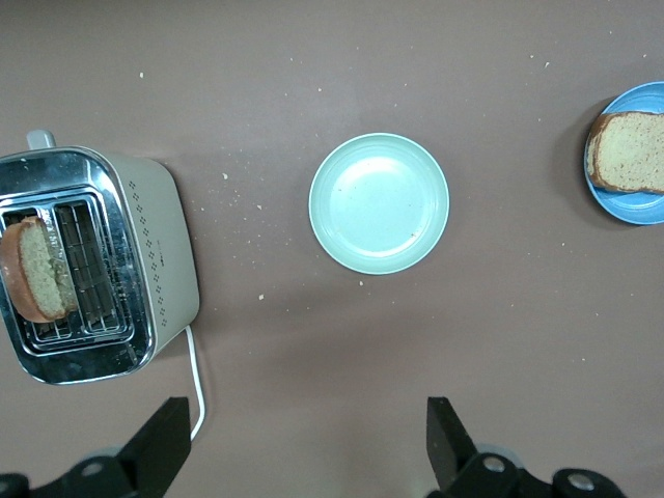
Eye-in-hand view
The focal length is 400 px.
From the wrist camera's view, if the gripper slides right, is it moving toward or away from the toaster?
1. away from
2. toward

1. away from

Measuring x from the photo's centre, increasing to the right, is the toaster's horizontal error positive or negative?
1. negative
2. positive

1. negative

